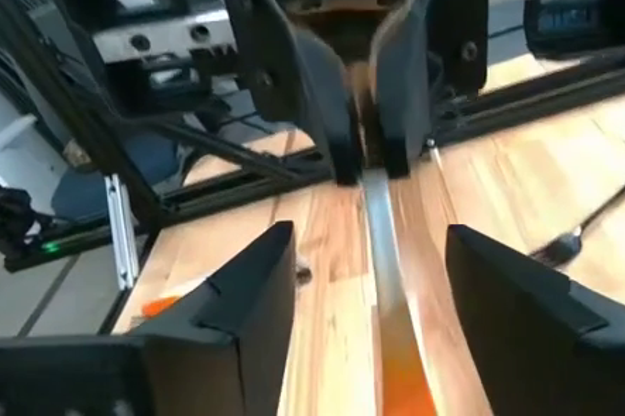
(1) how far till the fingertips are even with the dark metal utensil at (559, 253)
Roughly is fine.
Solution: 10 inches.
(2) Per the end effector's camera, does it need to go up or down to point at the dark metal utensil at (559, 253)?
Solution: Down.
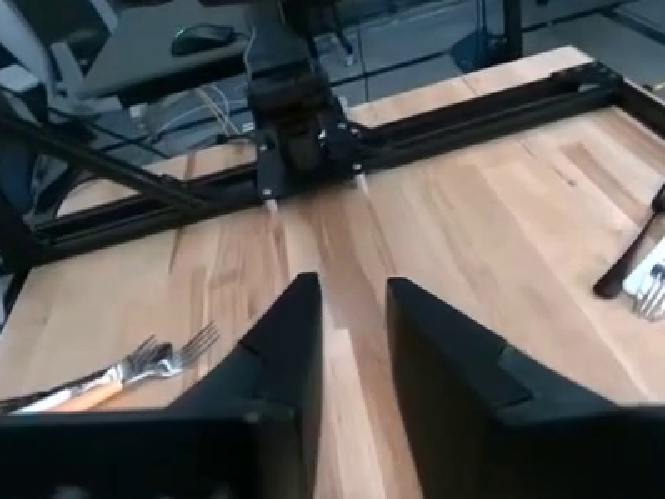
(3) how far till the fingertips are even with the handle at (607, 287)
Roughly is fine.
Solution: 11 inches.
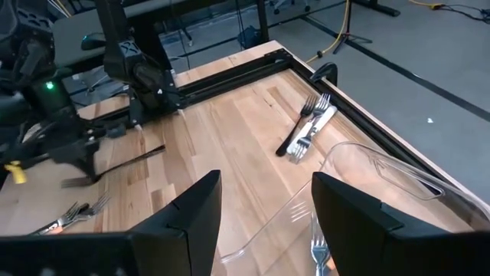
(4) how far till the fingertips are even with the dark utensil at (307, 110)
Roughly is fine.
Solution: 17 inches.
